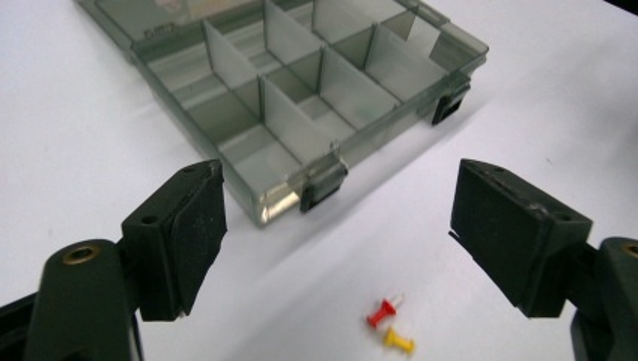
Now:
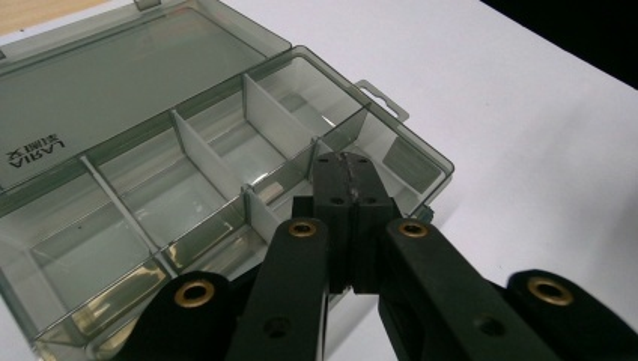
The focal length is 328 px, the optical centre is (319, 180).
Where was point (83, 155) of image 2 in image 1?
[206, 21]
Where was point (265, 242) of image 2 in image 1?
[331, 108]
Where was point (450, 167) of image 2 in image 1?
[485, 49]
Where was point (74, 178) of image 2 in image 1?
[194, 45]
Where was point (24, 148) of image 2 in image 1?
[153, 28]
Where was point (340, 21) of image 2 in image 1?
out of view
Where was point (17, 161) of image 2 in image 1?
[150, 36]
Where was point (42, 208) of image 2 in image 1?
[171, 64]
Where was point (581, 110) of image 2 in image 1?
[611, 41]
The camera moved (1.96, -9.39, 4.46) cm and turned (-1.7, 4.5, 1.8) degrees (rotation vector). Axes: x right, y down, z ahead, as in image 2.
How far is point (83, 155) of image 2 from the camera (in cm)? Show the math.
Same point in image 1: (206, 21)
Lens distortion: small
Corrected for the turn = (206, 21) rotated by (1.7, -4.5, -1.8) degrees = (169, 8)
Disparity in y = 8 - 155 = -147 px
Pixels from centre = 8 - 180 = -172 px
Depth = (focal length · move down - pixels from centre · move ahead) / disparity = (328 · (-9.39) - (-172) · 4.46) / (-147) = (-3079.92 - (-767.12)) / (-147) = -2312.8 / (-147) = 15.7 cm
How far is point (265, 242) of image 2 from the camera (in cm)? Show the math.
Same point in image 1: (331, 108)
Lens distortion: small
Corrected for the turn = (331, 108) rotated by (1.7, -4.5, -1.8) degrees = (303, 98)
Disparity in y = 98 - 242 = -144 px
Pixels from centre = 98 - 180 = -82 px
Depth = (focal length · move down - pixels from centre · move ahead) / disparity = (328 · (-9.39) - (-82) · 4.46) / (-144) = (-3079.92 - (-365.72)) / (-144) = -2714.2 / (-144) = 18.8 cm
